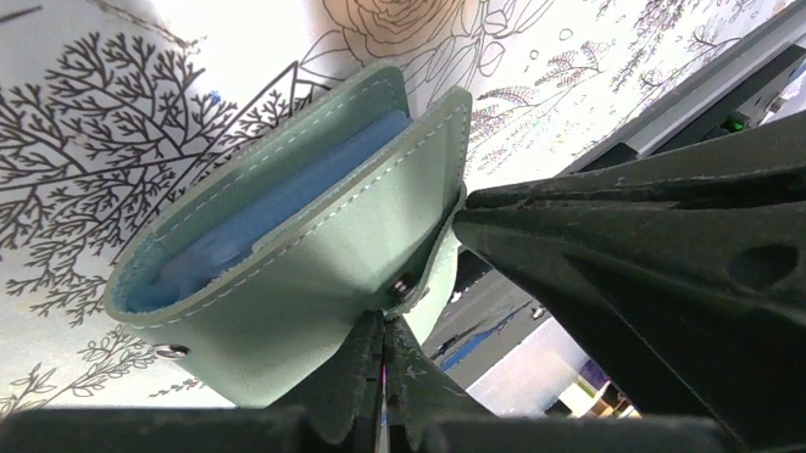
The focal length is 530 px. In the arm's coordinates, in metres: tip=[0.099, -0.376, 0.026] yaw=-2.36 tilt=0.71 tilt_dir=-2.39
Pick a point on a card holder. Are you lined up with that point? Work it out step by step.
Card holder: at (281, 251)
Spot straight below the gripper: (348, 289)
Offset right in the image ≈ -0.026 m
Offset up in the image ≈ 0.054 m
Image right, in the arm's axes = (cos(yaw), sin(yaw)) = (cos(-2.36), sin(-2.36)) = (-0.710, -0.704)
Image up, in the arm's axes = (-sin(yaw), cos(yaw)) = (0.704, -0.710)
Move = offset right × image right + offset up × image up = -0.026 × (-0.710, -0.704) + 0.054 × (0.704, -0.710) = (0.056, -0.020) m
Target = tip + move = (0.099, -0.376) + (0.056, -0.020) = (0.155, -0.396) m
Length of the move = √(0.056² + (-0.020)²) = 0.059 m
Lined up (within 0.02 m)? 0.059 ≥ 0.02, so no
